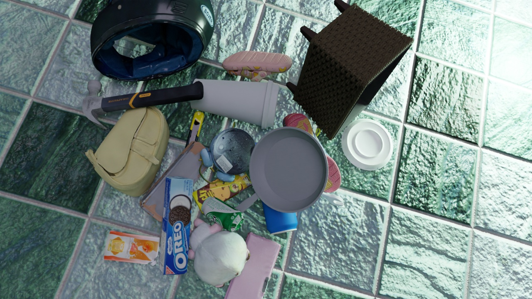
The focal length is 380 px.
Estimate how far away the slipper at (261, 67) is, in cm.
106.8
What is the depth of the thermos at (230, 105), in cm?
101.6
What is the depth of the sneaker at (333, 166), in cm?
103.6
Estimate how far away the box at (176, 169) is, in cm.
95.8
